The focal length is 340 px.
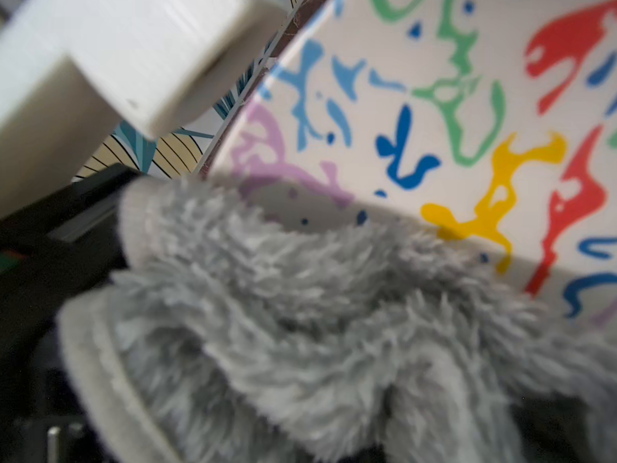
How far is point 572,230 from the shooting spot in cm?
5.7

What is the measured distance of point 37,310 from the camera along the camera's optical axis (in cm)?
7.6

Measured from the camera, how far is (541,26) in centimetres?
4.6

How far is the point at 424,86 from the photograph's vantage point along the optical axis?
5.2 centimetres

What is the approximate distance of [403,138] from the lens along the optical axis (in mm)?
57

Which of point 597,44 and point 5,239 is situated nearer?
point 597,44

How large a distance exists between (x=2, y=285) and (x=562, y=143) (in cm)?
10.9

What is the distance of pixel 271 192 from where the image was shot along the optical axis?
2.66 inches

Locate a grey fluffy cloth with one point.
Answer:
(294,331)

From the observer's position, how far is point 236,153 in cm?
6.5

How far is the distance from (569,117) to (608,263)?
0.028 metres

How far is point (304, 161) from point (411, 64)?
0.077 feet

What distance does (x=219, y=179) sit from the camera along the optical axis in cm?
6.9

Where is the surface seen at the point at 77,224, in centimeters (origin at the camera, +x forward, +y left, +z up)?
(10.3, 6.2, 0.2)

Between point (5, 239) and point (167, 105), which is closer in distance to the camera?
point (167, 105)

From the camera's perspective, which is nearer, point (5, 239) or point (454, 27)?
point (454, 27)

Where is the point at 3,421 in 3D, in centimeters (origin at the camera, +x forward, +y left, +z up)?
(7.3, 5.7, -3.4)
